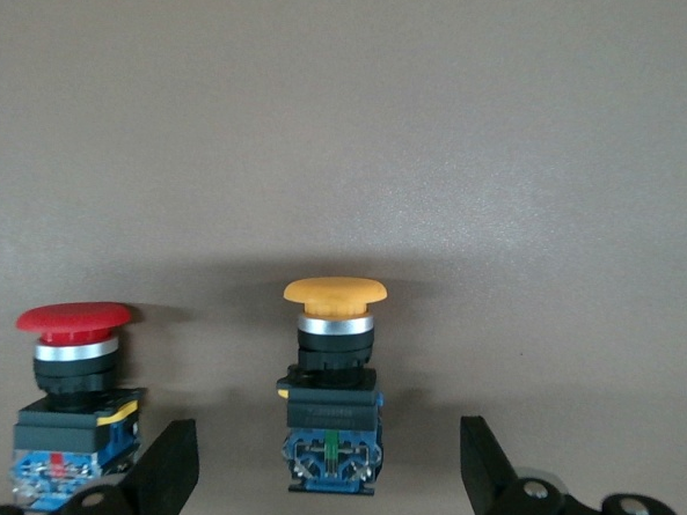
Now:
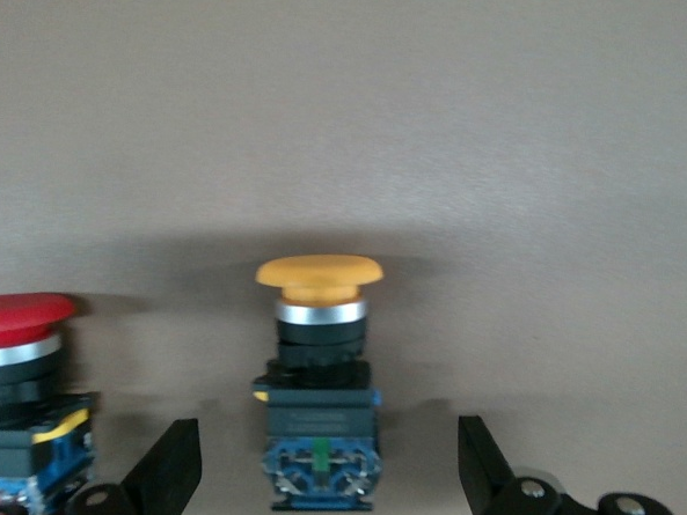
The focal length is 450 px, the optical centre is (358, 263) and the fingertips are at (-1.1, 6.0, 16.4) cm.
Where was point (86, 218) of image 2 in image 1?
[143, 241]
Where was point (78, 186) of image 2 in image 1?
[137, 215]
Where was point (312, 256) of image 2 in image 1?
[329, 278]
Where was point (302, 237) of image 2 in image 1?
[322, 262]
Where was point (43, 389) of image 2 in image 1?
[105, 381]
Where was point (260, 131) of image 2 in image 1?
[289, 172]
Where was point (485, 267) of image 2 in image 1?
[477, 291]
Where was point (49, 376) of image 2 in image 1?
[109, 371]
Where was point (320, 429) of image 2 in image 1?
[332, 423]
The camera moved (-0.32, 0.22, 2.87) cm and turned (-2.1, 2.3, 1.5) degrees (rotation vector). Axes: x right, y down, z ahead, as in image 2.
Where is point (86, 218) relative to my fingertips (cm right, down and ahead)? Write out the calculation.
Match in image 1: (143, 241)
Lens distortion: small
Corrected for the turn = (143, 241) rotated by (2.1, -2.3, -1.5) degrees = (119, 230)
Parallax in x = 119 - 86 = 33 px
Pixels from centre = 119 - 358 = -239 px
Depth = (focal length · move right - pixels from centre · move ahead) / parallax = (450 · (-0.32) - (-239) · 2.87) / 33 = (-144 - (-685.93)) / 33 = 541.93 / 33 = 16.4 cm
Right of the camera = (x - centre x) · depth / focal length = (86 - 358) · 16.4 / 450 = -9.9 cm
Down from the camera = (y - centre y) · depth / focal length = (218 - 263) · 16.4 / 450 = -1.6 cm
Offset = (right, down, depth) - fingertips = (-9.9, -1.6, 16.4) - (-1.1, 6.0, 16.4) = (-8.8, -7.6, 0.0) cm
If I closed now, would that point be between the fingertips? no
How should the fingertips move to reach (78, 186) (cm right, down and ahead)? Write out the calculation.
Match in image 1: (137, 215)
Lens distortion: small
Corrected for the turn = (137, 215) rotated by (2.1, -2.3, -1.5) degrees = (112, 203)
Parallax in x = 112 - 78 = 34 px
Pixels from centre = 112 - 358 = -246 px
Depth = (focal length · move right - pixels from centre · move ahead) / parallax = (450 · (-0.32) - (-246) · 2.87) / 34 = (-144 - (-706.02)) / 34 = 562.02 / 34 = 16.5 cm
Right of the camera = (x - centre x) · depth / focal length = (78 - 358) · 16.5 / 450 = -10.3 cm
Down from the camera = (y - centre y) · depth / focal length = (186 - 263) · 16.5 / 450 = -2.8 cm
Offset = (right, down, depth) - fingertips = (-10.3, -2.8, 16.5) - (-1.1, 6.0, 16.4) = (-9.2, -8.8, 0.1) cm
If I closed now, would that point be between the fingertips? no
